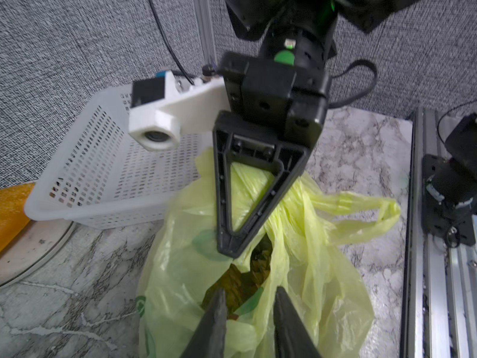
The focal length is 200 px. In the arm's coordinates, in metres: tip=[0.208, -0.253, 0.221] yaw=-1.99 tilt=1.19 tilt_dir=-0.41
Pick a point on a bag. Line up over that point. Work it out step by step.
Bag: pixel (314, 271)
Going straight down, the gripper lands at: (248, 342)
Offset right in the picture ~ 0.046 m
Offset up in the picture ~ 0.022 m
Picture right, in the arm's axes = (cos(yaw), sin(yaw)) = (cos(-1.99), sin(-1.99)) = (-0.407, -0.913)
Picture up, in the arm's axes = (-sin(yaw), cos(yaw)) = (0.913, -0.407)
Move = offset right * picture right + offset up * picture up = 0.046 * (-0.407, -0.913) + 0.022 * (0.913, -0.407) = (0.001, -0.051) m
New position = tip + move = (0.208, -0.253) + (0.001, -0.051) = (0.209, -0.304) m
Length of the move = sqrt(0.001**2 + (-0.051)**2) = 0.051 m
Already lined up (within 0.02 m)? 0.051 >= 0.02, so no
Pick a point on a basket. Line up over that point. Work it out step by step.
Basket: pixel (107, 184)
Going straight down, the gripper lands at: (248, 342)
Offset right in the picture ~ -0.283 m
Offset up in the picture ~ 0.240 m
Picture right, in the arm's axes = (cos(yaw), sin(yaw)) = (cos(-1.99), sin(-1.99)) = (-0.407, -0.913)
Picture up, in the arm's axes = (-sin(yaw), cos(yaw)) = (0.913, -0.407)
Move = offset right * picture right + offset up * picture up = -0.283 * (-0.407, -0.913) + 0.240 * (0.913, -0.407) = (0.334, 0.161) m
New position = tip + move = (0.208, -0.253) + (0.334, 0.161) = (0.542, -0.092) m
Length of the move = sqrt(0.334**2 + 0.161**2) = 0.371 m
Already lined up (within 0.02 m)? 0.371 >= 0.02, so no
